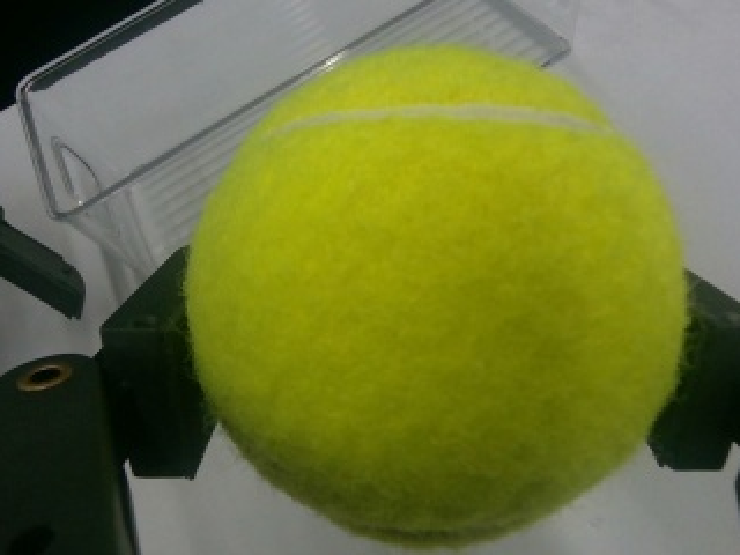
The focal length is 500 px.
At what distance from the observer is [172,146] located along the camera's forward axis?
0.299m

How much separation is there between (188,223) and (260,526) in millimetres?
156

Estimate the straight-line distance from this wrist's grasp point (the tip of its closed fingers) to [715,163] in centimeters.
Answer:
18.9

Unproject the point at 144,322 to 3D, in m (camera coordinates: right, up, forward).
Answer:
(-0.033, -0.007, 0.074)

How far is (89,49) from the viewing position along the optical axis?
0.242m

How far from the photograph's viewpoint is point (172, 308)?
78 mm

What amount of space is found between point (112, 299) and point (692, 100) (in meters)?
0.303

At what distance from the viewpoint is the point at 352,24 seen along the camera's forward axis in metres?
0.316

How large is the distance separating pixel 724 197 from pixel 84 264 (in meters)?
0.314

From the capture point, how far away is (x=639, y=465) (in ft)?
0.568

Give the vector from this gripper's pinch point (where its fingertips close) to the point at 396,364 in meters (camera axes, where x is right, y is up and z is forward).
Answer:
(-0.007, -0.001, -0.057)

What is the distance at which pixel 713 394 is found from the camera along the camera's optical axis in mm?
75

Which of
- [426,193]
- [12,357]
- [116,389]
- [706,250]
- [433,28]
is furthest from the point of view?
[433,28]

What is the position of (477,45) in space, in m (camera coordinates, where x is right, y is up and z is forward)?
(0.061, 0.132, 0.284)

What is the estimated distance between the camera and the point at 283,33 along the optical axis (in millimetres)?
327

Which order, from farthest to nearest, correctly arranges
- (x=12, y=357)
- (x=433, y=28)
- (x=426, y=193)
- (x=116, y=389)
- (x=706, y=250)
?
(x=433, y=28)
(x=12, y=357)
(x=706, y=250)
(x=116, y=389)
(x=426, y=193)

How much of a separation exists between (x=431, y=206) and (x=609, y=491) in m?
0.163

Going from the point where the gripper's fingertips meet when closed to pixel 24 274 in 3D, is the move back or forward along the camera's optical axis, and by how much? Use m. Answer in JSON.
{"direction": "forward", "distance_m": 0.079}

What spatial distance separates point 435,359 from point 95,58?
26.6 centimetres

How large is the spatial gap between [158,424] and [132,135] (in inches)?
11.20

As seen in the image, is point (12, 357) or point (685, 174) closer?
point (685, 174)

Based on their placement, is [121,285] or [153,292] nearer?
[153,292]

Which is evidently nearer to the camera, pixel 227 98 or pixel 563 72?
pixel 563 72

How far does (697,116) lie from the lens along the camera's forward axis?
0.233 metres

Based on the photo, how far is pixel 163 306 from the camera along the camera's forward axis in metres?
0.078

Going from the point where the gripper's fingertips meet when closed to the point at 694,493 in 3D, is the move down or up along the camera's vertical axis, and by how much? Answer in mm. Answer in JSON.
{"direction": "down", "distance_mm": 64}

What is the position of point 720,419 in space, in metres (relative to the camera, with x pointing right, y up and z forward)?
(0.054, -0.022, 0.076)
